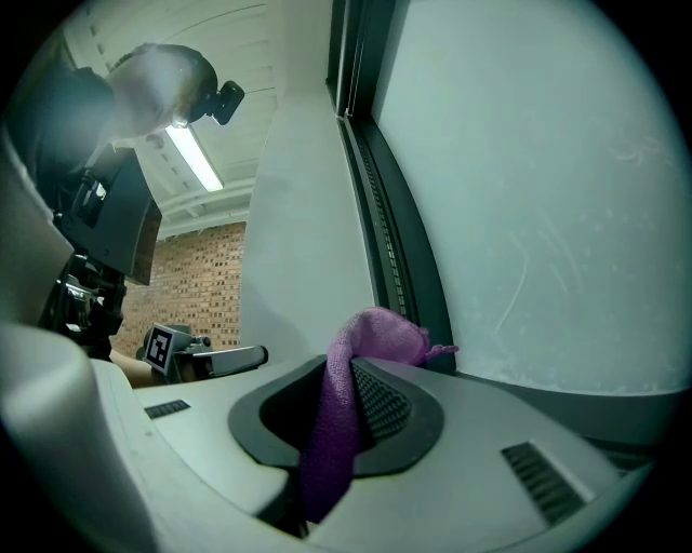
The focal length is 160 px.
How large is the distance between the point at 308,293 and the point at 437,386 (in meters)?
0.298

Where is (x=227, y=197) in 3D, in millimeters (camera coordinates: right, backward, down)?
(-2295, -2573, -1498)

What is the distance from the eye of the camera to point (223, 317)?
2.310 meters

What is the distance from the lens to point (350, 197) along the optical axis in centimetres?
39.9

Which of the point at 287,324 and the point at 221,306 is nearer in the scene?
the point at 287,324

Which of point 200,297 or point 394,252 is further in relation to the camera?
point 200,297

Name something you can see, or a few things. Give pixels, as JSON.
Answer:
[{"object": "purple cloth", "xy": [373, 329]}, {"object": "frosted glass", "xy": [541, 196]}]

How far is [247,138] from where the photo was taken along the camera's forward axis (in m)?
2.032

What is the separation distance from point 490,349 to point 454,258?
0.442ft

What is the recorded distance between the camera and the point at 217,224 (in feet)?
8.647

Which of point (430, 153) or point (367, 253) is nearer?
point (430, 153)

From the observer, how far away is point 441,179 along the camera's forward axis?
215 millimetres

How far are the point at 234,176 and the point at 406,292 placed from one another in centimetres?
387.5

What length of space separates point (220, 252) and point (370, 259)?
10.749 feet

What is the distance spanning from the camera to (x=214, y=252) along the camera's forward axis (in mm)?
2557

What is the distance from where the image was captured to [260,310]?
322mm

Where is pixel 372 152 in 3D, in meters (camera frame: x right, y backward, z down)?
(0.062, -0.336, -0.292)

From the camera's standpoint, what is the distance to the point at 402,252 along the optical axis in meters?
0.266
